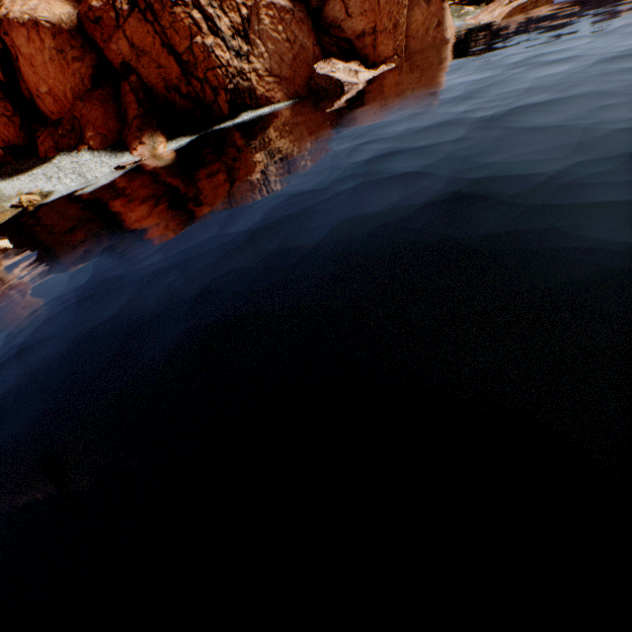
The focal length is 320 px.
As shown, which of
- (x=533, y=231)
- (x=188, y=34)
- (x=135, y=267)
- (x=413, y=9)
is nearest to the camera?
(x=533, y=231)

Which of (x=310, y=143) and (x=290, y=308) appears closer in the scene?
(x=290, y=308)

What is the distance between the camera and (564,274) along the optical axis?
8.38 meters

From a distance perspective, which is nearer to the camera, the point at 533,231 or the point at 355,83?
the point at 533,231

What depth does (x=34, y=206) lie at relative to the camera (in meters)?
30.6

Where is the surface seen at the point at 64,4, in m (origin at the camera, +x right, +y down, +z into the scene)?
(-28.56, -35.40, 35.91)

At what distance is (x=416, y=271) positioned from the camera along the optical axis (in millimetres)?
9945

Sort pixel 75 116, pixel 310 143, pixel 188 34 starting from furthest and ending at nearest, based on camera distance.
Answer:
pixel 75 116 → pixel 188 34 → pixel 310 143

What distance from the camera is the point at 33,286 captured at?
1639 cm

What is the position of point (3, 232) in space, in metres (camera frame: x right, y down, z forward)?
(-25.92, -6.92, 26.20)

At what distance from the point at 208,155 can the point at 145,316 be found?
22395 mm

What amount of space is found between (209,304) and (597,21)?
45010 millimetres

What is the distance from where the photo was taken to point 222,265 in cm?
1323

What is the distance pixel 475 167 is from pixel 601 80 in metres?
12.3

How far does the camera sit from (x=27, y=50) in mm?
36469

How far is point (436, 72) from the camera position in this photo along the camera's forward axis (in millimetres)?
30656

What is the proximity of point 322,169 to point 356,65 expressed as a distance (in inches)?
1174

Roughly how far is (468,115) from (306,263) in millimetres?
16066

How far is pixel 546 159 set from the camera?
42.9 ft

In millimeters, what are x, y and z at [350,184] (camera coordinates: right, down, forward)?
(1742, -6740, 16156)

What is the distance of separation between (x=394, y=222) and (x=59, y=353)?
43.7 feet

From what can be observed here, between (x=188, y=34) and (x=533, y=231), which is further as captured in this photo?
(x=188, y=34)

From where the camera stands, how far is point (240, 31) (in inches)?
1437
